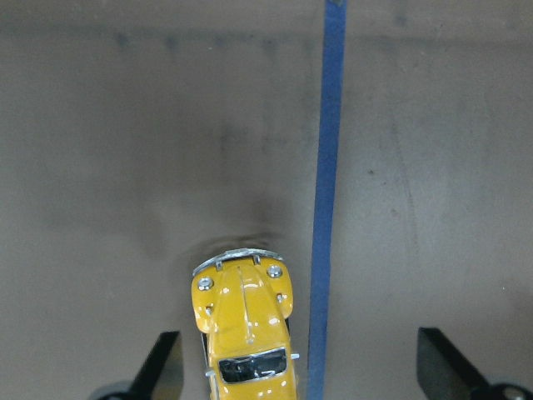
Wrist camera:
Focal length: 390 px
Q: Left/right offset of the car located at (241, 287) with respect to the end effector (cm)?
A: left by 2.4 centimeters
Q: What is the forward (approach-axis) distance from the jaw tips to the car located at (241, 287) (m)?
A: approx. 0.019 meters
